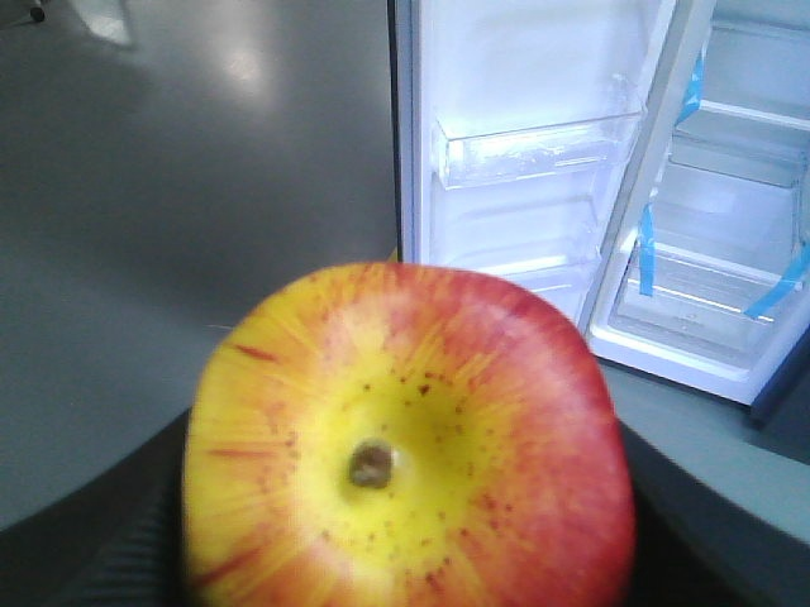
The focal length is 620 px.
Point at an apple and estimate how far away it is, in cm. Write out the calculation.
Position in the image: (406, 441)
Edge pixels: (189, 434), (619, 434)
Span in pixels = 619 - 189 = 430 px
True span: about 6.0 cm
Distance = focal length * true span / span in pixels = 620 * 6.0 / 430 = 8.7 cm
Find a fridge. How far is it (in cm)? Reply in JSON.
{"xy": [603, 152], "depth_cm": 90.7}
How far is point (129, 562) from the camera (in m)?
0.070
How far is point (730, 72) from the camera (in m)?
1.338
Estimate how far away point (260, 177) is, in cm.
200.6
